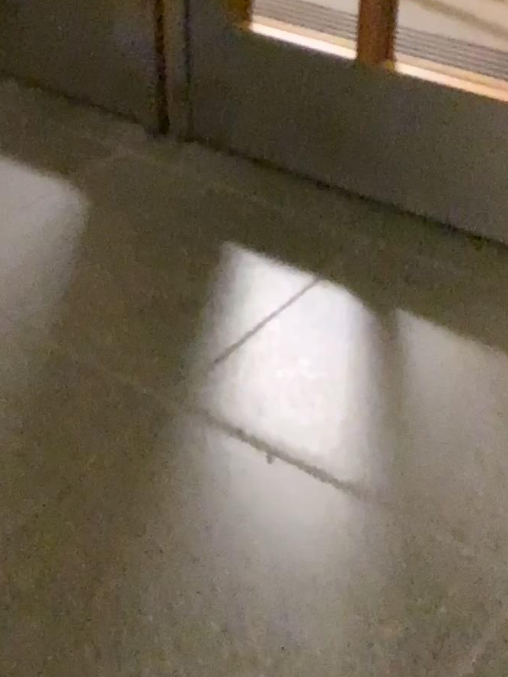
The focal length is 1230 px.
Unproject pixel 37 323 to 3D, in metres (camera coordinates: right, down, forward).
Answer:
(-0.42, -0.03, 2.34)

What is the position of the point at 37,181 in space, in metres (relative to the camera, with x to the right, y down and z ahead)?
(-0.50, -0.36, 2.79)

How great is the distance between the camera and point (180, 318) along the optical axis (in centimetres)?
235

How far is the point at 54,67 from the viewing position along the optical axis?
3.11m

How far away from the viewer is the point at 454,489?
6.51 feet

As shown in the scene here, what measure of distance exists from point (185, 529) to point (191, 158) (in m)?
1.21

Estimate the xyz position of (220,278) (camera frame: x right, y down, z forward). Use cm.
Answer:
(-7, -12, 246)

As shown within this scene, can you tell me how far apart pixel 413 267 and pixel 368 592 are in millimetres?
883

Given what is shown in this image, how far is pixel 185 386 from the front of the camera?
219cm

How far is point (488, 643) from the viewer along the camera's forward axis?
68.2 inches

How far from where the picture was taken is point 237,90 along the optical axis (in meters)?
2.80

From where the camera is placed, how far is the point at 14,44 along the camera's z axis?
10.4 ft

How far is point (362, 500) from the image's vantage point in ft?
6.43

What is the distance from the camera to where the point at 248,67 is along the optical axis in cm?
275
